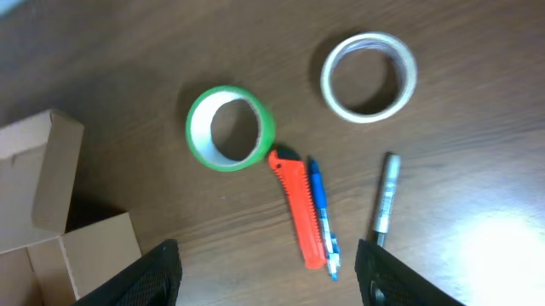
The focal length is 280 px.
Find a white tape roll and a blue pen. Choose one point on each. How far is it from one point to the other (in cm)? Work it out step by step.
White tape roll: at (377, 41), depth ≈ 28.6 cm
Blue pen: at (317, 184), depth ≈ 31.5 cm
Gap in the image plane ≈ 16.3 cm
Depth gap = 31.5 - 28.6 = 2.9 cm
Distance = √(gap in the image plane² + depth gap²) = √(16.3² + 2.9²) = 16.6 cm
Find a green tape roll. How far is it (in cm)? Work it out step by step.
Pixel: (222, 94)
Edge pixels: (198, 160), (258, 100)
Size in the image = √((258 - 198)² + (160 - 100)²) = 85 px
True size ≈ 9.1 cm
Distance = focal length × true size / size in the image = 280 × 9.1 / 85 = 30.0 cm
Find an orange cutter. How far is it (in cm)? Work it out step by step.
Pixel: (286, 164)
Edge pixels: (281, 149), (323, 265)
Size in the image = √((323 - 281)² + (265 - 149)²) = 123 px
True size ≈ 14.5 cm
Distance = focal length × true size / size in the image = 280 × 14.5 / 123 = 33.0 cm
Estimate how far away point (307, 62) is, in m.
0.321
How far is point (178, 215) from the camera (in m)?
0.362
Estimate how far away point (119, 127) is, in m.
0.373
